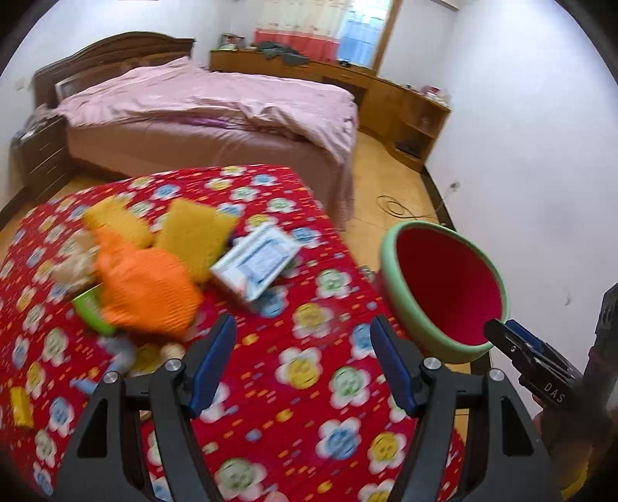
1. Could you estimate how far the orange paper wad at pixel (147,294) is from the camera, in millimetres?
About 157 mm
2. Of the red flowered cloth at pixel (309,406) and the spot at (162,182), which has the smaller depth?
The red flowered cloth at pixel (309,406)
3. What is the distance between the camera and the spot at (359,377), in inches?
About 7.5 in
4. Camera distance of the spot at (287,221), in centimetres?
About 31.4 cm
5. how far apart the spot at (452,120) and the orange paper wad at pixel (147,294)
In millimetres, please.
About 2465 mm
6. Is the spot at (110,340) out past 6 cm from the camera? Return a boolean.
True
